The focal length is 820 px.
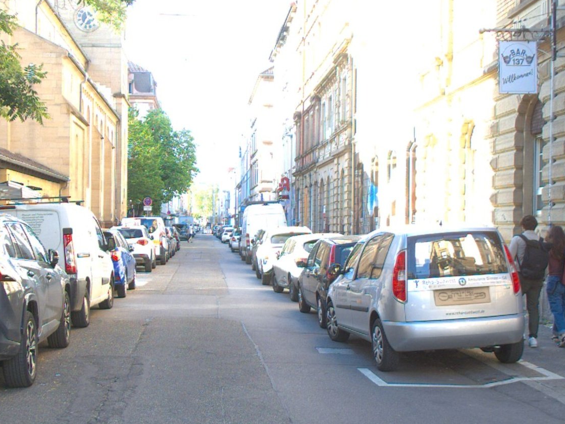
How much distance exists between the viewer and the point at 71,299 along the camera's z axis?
1088cm

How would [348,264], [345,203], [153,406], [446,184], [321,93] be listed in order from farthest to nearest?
1. [321,93]
2. [345,203]
3. [446,184]
4. [348,264]
5. [153,406]

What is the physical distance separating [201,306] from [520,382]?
8999mm

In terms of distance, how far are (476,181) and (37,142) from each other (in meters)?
23.1

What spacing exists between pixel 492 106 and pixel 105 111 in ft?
127

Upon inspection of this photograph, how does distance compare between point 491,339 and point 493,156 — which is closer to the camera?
point 491,339

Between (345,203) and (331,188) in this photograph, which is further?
(331,188)

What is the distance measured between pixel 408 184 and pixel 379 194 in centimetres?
493

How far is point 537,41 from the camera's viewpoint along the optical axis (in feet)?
47.5

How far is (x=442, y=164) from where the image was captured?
20.2 meters

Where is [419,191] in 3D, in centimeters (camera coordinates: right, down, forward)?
(368, -52, 2231)

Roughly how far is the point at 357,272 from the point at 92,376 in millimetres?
3871

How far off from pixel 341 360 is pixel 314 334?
106 inches

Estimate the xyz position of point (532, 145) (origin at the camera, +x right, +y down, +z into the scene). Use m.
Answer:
(4.62, -1.18, 15.58)

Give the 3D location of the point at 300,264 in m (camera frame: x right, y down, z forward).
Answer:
(0.35, 0.96, 15.81)

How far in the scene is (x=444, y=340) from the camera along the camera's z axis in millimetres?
9081

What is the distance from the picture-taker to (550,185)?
14430 millimetres

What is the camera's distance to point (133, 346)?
36.3ft

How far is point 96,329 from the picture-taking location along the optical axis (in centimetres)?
1271

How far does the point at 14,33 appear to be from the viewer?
9824 mm

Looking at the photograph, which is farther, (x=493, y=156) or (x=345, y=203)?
(x=345, y=203)

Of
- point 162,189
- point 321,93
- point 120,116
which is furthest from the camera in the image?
point 162,189

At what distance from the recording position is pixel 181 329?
12926mm
